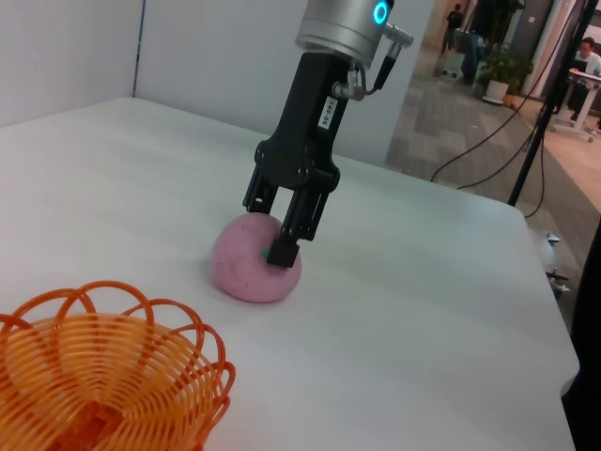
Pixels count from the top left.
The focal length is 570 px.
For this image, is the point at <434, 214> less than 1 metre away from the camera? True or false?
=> True.
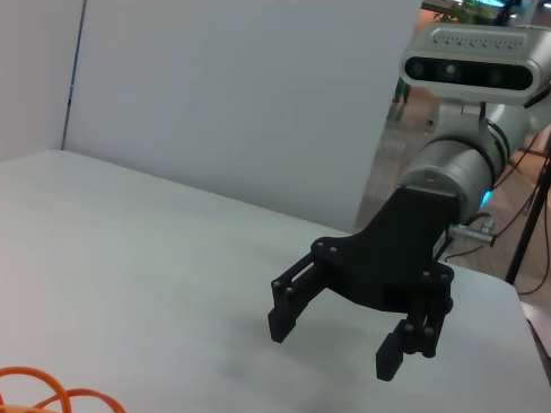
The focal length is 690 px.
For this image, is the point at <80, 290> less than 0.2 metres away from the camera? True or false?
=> False.
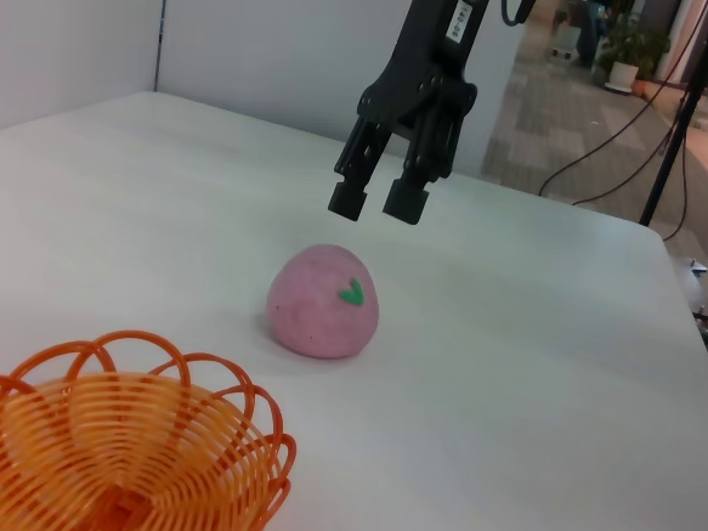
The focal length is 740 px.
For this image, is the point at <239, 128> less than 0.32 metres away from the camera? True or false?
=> False.
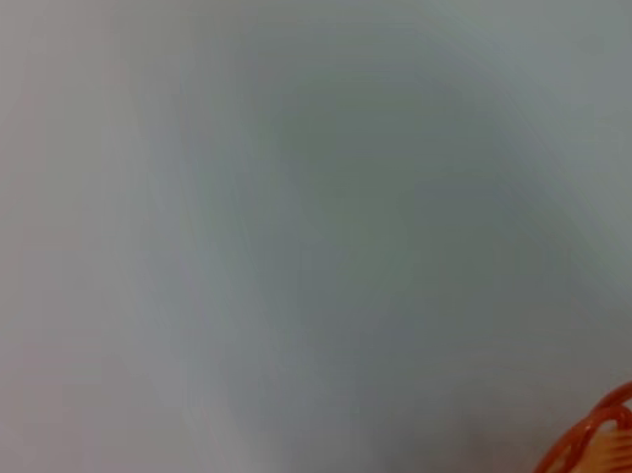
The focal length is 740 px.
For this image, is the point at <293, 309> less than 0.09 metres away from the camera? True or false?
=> False.
